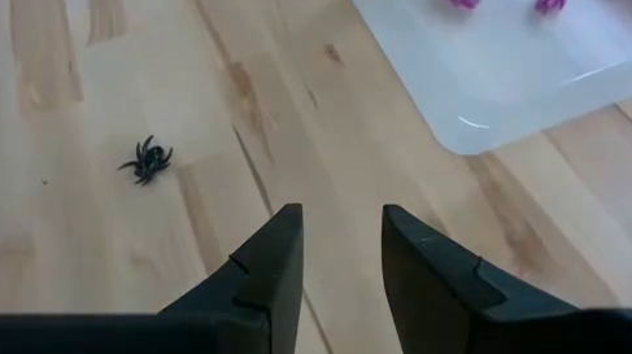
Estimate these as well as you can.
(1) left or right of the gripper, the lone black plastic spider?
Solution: left
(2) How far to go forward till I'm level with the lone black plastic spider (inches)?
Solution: 5.9
